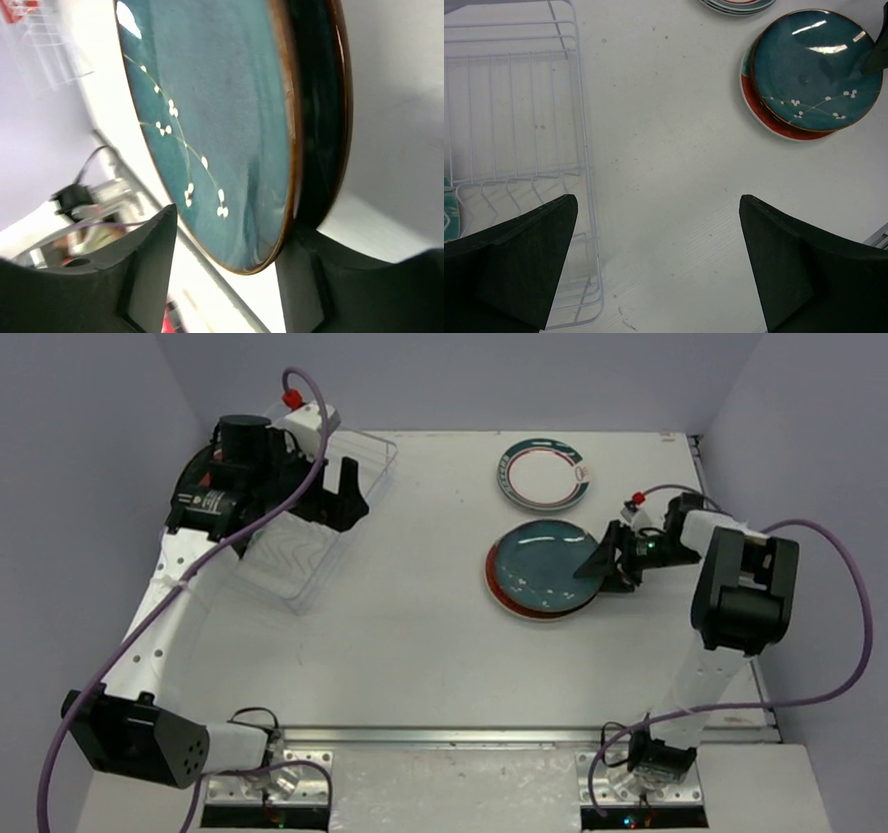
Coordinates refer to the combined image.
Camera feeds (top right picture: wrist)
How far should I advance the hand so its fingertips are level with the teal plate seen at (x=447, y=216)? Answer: Around 102 mm.
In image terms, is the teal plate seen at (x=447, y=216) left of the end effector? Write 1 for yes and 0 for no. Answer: 1
